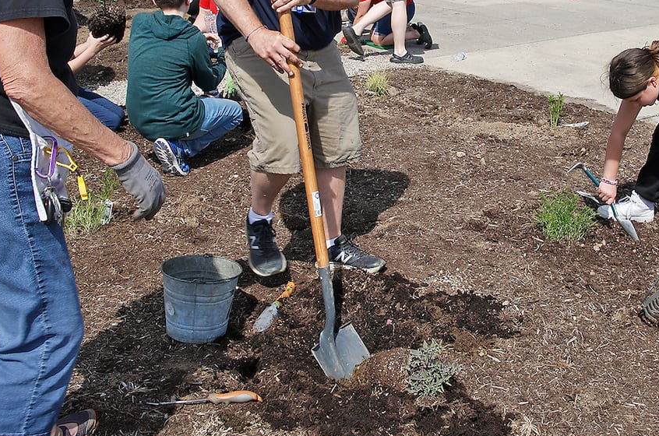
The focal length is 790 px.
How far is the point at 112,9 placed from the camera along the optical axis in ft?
35.3

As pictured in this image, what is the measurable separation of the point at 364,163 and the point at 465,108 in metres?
1.53

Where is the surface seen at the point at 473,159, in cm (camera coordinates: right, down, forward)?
(96, -39, 525)

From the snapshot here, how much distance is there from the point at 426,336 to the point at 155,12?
10.5 ft

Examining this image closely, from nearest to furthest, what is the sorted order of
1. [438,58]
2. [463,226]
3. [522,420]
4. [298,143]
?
[522,420] → [298,143] → [463,226] → [438,58]

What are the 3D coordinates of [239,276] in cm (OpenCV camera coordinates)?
(-36, 23, 323)

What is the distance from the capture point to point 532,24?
32.9ft

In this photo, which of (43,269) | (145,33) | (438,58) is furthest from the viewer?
(438,58)

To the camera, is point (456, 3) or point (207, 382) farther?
point (456, 3)

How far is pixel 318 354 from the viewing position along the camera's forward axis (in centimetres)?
306

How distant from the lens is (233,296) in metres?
3.25

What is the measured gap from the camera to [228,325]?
338cm

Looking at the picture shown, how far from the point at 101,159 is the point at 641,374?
7.13 ft

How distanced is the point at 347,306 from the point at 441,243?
82cm

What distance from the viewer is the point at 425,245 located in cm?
406

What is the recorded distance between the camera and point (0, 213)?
201 centimetres

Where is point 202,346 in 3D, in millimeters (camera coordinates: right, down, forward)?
(-516, 517, 3312)

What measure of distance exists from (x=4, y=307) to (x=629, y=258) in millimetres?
2924

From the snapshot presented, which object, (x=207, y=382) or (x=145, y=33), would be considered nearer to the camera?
(x=207, y=382)

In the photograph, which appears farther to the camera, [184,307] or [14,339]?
[184,307]

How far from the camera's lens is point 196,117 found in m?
5.21

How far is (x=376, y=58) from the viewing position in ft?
27.2

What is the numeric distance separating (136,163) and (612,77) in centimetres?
225
